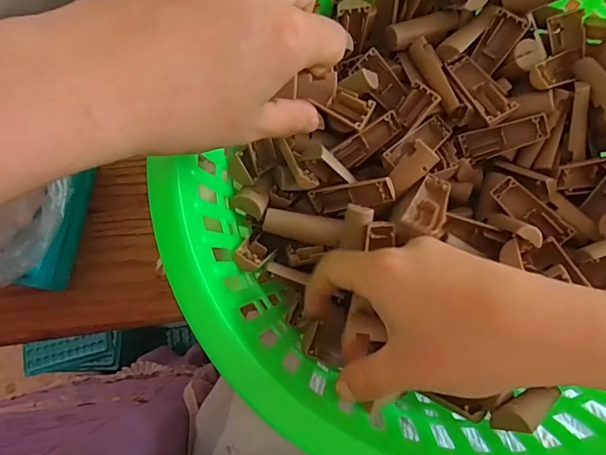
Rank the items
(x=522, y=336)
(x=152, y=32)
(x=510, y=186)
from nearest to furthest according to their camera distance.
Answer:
(x=152, y=32)
(x=522, y=336)
(x=510, y=186)

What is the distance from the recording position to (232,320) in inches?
8.58

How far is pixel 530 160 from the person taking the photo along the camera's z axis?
0.291 m

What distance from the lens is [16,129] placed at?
122mm

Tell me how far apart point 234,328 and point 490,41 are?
0.765 feet

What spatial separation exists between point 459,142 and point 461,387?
0.169 m

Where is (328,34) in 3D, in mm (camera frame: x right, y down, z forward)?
(10, -78, 187)

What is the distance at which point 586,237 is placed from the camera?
27.5cm

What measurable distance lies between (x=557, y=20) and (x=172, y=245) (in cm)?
27.4

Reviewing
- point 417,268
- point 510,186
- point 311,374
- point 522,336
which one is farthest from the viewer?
point 510,186

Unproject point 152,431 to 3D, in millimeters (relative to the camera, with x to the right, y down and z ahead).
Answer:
(-117, 158, 359)

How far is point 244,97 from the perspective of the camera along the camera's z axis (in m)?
0.168

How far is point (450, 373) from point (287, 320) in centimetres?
11.2

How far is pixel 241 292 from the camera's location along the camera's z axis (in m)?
0.247

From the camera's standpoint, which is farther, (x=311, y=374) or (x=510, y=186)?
(x=510, y=186)

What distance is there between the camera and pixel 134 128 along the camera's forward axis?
5.72 inches

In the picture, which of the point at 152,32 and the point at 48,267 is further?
the point at 48,267

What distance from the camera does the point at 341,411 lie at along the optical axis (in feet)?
0.730

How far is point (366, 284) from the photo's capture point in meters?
0.207

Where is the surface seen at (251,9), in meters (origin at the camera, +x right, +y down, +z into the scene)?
(-0.018, -0.075, 0.160)

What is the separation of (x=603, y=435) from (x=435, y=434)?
78 mm

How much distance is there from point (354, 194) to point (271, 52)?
0.126 m

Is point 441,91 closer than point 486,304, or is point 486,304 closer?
point 486,304
